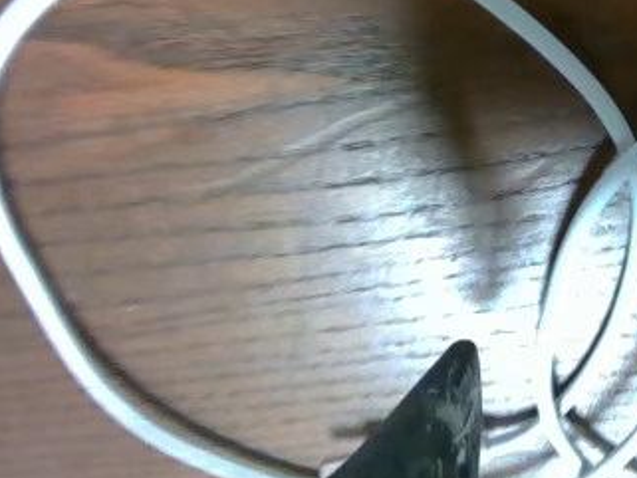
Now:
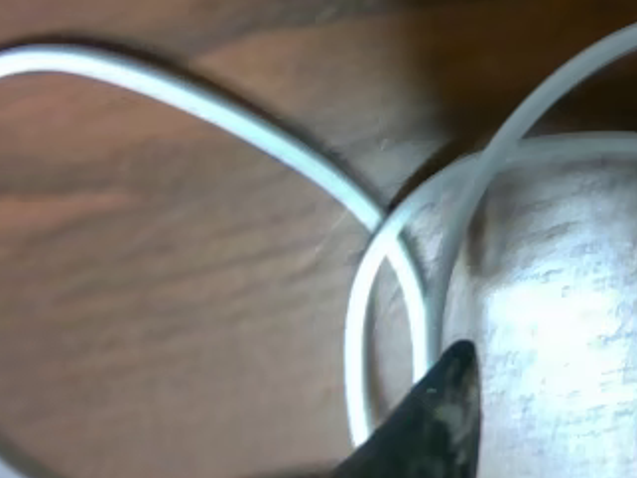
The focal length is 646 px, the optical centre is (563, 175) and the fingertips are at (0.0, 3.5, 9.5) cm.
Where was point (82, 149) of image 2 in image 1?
[289, 17]
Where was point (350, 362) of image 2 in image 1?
[534, 300]
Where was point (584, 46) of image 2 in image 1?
out of view
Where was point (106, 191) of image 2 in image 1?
[305, 70]
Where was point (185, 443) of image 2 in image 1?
[323, 371]
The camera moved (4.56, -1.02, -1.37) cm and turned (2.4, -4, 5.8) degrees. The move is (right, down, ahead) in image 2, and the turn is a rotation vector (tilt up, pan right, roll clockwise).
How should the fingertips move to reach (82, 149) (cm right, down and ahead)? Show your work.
In image 1: (289, 17)
Lens distortion: small
Without the rotation = (289, 17) rotated by (-2.4, 4, -5.8) degrees = (330, 74)
Shift in x = 330 - 82 = 248 px
Pixels from centre = 330 - 563 = -233 px
Depth = (focal length * move right - pixels from centre * move ahead) / shift = (646 * 4.56 - (-233) * (-1.37)) / 248 = (2945.76 - 319.21) / 248 = 2626.55 / 248 = 10.6 cm
Right of the camera = (x - centre x) * depth / focal length = (82 - 563) * 10.6 / 646 = -7.9 cm
Down from the camera = (y - centre y) * depth / focal length = (149 - 175) * 10.6 / 646 = -0.4 cm
From the fingertips = (right, down, depth) - fingertips = (-7.9, -0.4, 10.6) - (0.0, 3.5, 9.5) = (-7.9, -3.9, 1.1) cm
Between the fingers? no
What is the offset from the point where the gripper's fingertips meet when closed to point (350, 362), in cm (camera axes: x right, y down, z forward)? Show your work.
In image 1: (534, 300)
Lens distortion: small
Without the rotation = (534, 300) rotated by (-2.4, 4, -5.8) degrees = (593, 328)
Shift in x = 593 - 350 = 243 px
Pixels from centre = 593 - 563 = 30 px
Depth = (focal length * move right - pixels from centre * move ahead) / shift = (646 * 4.56 - 30 * (-1.37)) / 243 = (2945.76 - (-41.1)) / 243 = 2986.86 / 243 = 12.3 cm
Right of the camera = (x - centre x) * depth / focal length = (350 - 563) * 12.3 / 646 = -4.1 cm
Down from the camera = (y - centre y) * depth / focal length = (362 - 175) * 12.3 / 646 = 3.6 cm
From the fingertips = (right, down, depth) - fingertips = (-4.1, 3.6, 12.3) - (0.0, 3.5, 9.5) = (-4.1, 0.1, 2.8) cm
Between the fingers? no
